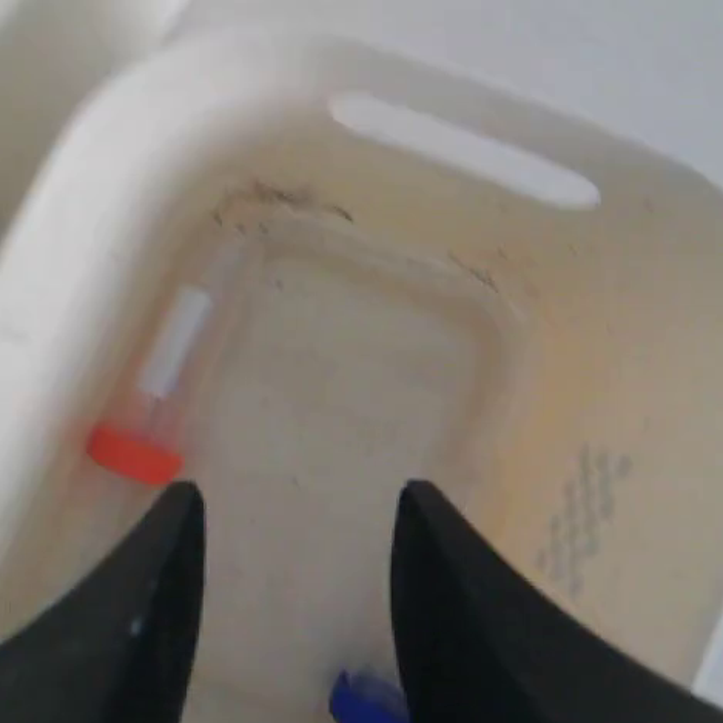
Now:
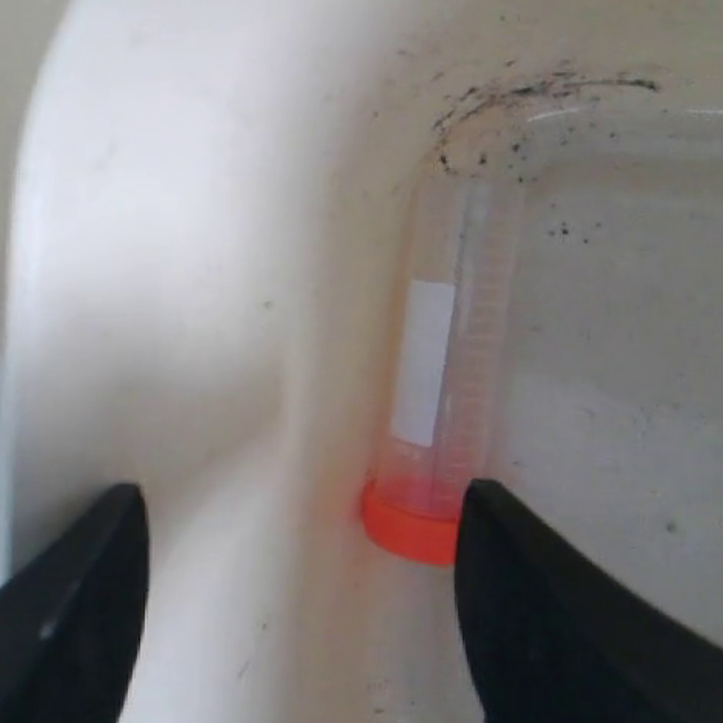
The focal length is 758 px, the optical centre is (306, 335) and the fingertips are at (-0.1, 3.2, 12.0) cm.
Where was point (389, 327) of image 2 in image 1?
[156, 311]
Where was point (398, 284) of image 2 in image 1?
[168, 285]
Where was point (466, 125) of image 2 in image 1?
[240, 201]
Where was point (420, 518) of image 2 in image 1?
[144, 443]
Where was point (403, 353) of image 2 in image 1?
[161, 330]
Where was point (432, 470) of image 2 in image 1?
[156, 417]
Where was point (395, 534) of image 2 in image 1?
[122, 454]
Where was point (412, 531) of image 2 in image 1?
[136, 452]
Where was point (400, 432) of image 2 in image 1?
[143, 384]
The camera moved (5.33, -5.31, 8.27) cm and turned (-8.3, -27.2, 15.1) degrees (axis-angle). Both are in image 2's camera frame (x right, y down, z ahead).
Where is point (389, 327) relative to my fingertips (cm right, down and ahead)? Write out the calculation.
Match in image 1: (156, 311)
Lens distortion: small
With the camera's turn undone = (156, 311) rotated by (8.3, 27.2, -15.1) degrees = (504, 190)
Disparity in y = 190 − 327 = -137 px
Pixels from centre = 190 − 335 = -145 px
Depth = (focal length × move down − pixels from centre × move ahead) / disparity = (758 × (-5.31) − (-145) × 8.27) / (-137) = (-4024.98 − (-1199.15)) / (-137) = -2825.83 / (-137) = 20.6 cm
Right of the camera = (x − centre x) × depth / focal length = (389 − 306) × 20.6 / 758 = 2.3 cm
Down from the camera = (y − centre y) × depth / focal length = (327 − 335) × 20.6 / 758 = -0.2 cm
From the fingertips = (right, down, depth) − fingertips = (2.3, -0.2, 20.6) − (-0.1, 3.2, 12.0) = (2.4, -3.4, 8.6) cm
If I closed now, would that point be between the fingertips? no
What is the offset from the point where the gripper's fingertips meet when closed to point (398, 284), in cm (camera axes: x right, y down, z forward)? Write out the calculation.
Match in image 1: (168, 285)
Lens distortion: small
With the camera's turn undone = (168, 285) rotated by (8.3, 27.2, -15.1) degrees = (509, 160)
Disparity in y = 160 − 284 = -124 px
Pixels from centre = 160 − 335 = -175 px
Depth = (focal length × move down − pixels from centre × move ahead) / disparity = (758 × (-5.31) − (-175) × 8.27) / (-124) = (-4024.98 − (-1447.25)) / (-124) = -2577.73 / (-124) = 20.8 cm
Right of the camera = (x − centre x) × depth / focal length = (398 − 306) × 20.8 / 758 = 2.5 cm
Down from the camera = (y − centre y) × depth / focal length = (284 − 335) × 20.8 / 758 = -1.4 cm
From the fingertips = (right, down, depth) − fingertips = (2.5, -1.4, 20.8) − (-0.1, 3.2, 12.0) = (2.6, -4.6, 8.8) cm
If I closed now, would that point be between the fingertips? no
